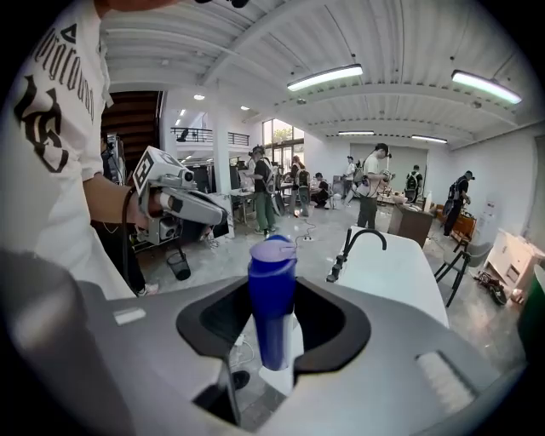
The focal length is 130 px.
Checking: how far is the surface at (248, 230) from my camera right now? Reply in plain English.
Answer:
From the lens, the surface at (248, 230) is about 2.60 meters away.
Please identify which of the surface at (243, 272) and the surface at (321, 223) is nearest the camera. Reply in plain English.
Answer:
Of the surface at (243, 272) and the surface at (321, 223), nearest the camera position is the surface at (243, 272).
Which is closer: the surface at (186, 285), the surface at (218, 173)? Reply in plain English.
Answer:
Of the surface at (186, 285) and the surface at (218, 173), the shallower in depth is the surface at (186, 285).
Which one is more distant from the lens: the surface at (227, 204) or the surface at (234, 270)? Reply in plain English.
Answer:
Of the surface at (227, 204) and the surface at (234, 270), the more remote from the camera is the surface at (227, 204).
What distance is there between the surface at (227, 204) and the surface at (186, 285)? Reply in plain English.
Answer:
The 3D distance between the surface at (227, 204) and the surface at (186, 285) comes to 1.31 meters.
